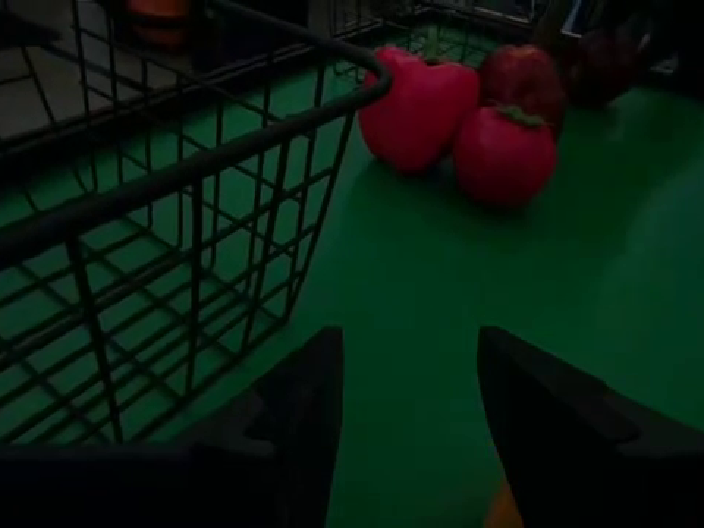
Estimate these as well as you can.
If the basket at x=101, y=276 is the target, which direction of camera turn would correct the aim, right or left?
left

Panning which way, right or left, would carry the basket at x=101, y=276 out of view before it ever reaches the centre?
right

